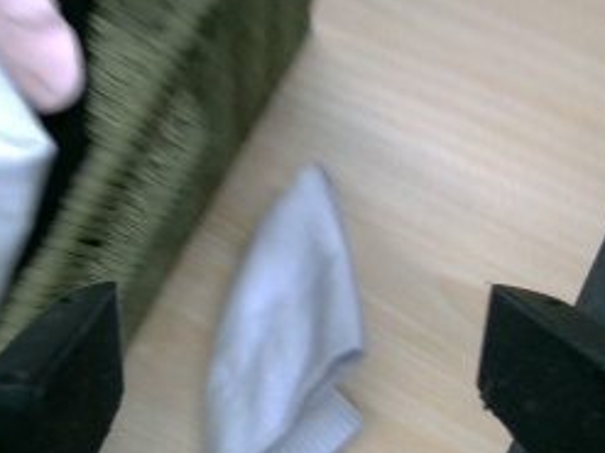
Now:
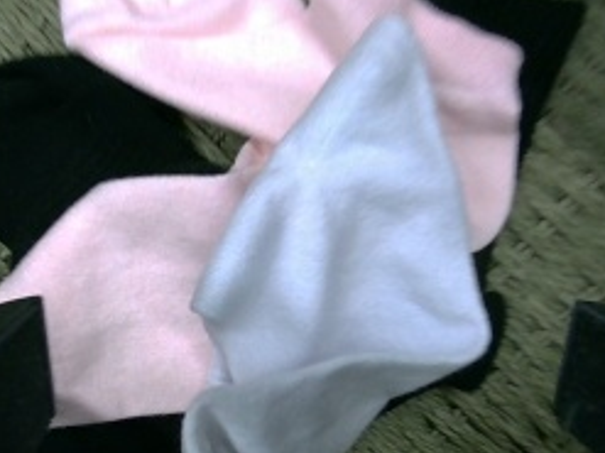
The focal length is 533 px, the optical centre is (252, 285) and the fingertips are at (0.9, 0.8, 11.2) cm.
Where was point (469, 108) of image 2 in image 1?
[28, 17]
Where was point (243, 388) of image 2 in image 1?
out of view
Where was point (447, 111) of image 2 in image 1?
[12, 21]
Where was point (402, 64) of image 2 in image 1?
out of view
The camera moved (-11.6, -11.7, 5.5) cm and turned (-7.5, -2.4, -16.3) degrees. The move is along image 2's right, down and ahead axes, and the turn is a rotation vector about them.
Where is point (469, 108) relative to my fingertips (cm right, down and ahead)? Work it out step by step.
Match in image 1: (28, 17)
Lens distortion: small
With the camera's turn undone = (28, 17) rotated by (7.5, 2.4, 16.3) degrees = (135, -126)
Shift in x = 135 - 469 = -334 px
Pixels from centre = 135 - 252 = -117 px
Depth = (focal length × move right - pixels from centre × move ahead) / shift = (533 × (-11.6) - (-117) × 5.5) / (-334) = (-6182.8 - (-643.5)) / (-334) = -5539.3 / (-334) = 16.6 cm
Right of the camera = (x - centre x) × depth / focal length = (469 - 252) × 16.6 / 533 = 6.8 cm
Down from the camera = (y - centre y) × depth / focal length = (108 - 285) × 16.6 / 533 = -5.5 cm
Offset = (right, down, depth) - fingertips = (6.8, -5.5, 16.6) - (0.9, 0.8, 11.2) = (5.9, -6.3, 5.4) cm
Between the fingers? no
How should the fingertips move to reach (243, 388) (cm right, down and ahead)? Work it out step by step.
Match in image 1: out of view, so can't triangulate
Estimated depth ≈ 12.4 cm
Right of the camera = (x - centre x) × depth / focal length = (243 - 252) × 12.4 / 533 = -0.2 cm
Down from the camera = (y - centre y) × depth / focal length = (388 - 285) × 12.4 / 533 = 2.4 cm
Offset = (right, down, depth) - fingertips = (-0.2, 2.4, 12.4) - (0.9, 0.8, 11.2) = (-1.1, 1.6, 1.2) cm
Between the fingers? no
